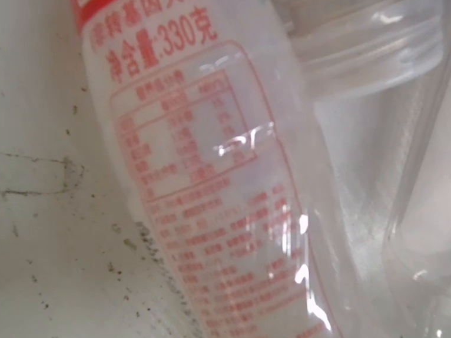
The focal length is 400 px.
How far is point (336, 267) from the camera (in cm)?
9.4
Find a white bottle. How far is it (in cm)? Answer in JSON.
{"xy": [204, 113], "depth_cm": 8.1}
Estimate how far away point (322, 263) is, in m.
0.091
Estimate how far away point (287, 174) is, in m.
0.086
